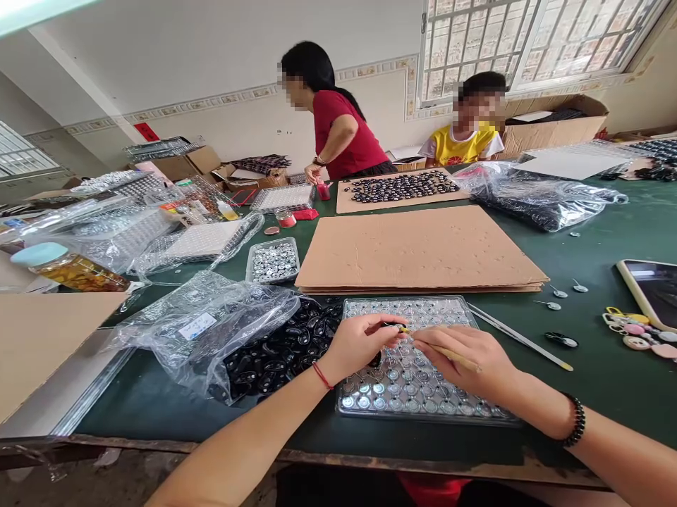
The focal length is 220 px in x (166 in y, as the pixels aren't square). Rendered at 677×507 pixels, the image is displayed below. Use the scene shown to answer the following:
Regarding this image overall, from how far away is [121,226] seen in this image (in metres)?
0.617

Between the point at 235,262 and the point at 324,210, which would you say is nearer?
the point at 235,262

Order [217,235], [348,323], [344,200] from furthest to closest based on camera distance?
[344,200] > [217,235] > [348,323]

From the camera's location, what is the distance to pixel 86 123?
5.565ft

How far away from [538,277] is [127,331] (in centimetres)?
69.6

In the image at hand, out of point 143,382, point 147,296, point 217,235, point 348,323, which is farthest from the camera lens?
point 217,235

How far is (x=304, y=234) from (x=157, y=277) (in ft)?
1.345

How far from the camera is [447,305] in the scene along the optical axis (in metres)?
0.350

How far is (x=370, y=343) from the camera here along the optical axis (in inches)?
9.34

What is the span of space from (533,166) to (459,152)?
61.5 centimetres

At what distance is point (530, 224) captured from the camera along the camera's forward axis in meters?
0.497

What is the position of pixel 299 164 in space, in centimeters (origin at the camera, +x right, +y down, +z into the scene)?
(-37.0, -110.7, 203.6)

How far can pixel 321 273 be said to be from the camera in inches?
17.37

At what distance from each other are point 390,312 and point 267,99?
2233 millimetres

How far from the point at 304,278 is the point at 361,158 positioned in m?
0.805

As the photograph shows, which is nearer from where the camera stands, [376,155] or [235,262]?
[235,262]

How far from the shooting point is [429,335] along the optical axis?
0.720 feet

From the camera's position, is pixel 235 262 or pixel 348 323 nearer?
pixel 348 323

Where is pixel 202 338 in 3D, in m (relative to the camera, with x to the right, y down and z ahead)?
(-0.210, 0.173, 0.341)

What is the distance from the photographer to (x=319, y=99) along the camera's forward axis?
766 mm

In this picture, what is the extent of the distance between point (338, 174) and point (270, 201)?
378 millimetres

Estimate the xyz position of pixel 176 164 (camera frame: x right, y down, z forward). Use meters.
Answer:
(-1.291, -0.940, 1.730)

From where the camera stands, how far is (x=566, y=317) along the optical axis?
320 mm
